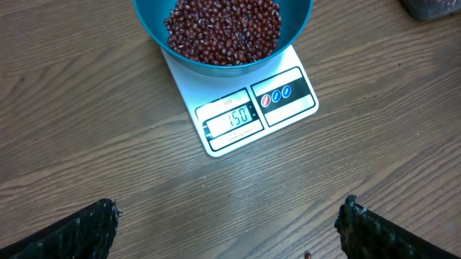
How distant is the display at pixel (234, 119) from the gripper fingertips?
a. 30.0 centimeters
b. 19.0 centimeters
b

L/R offset to the white scale at pixel (242, 106) from the tips, in cm?
right: 1.3 centimeters

How far ahead, along the approach direction, is the white scale at pixel (242, 106) from the gripper fingers?
a. 119.1 centimeters
b. 35.5 centimeters
c. 19.4 centimeters
d. 65.0 centimeters
c

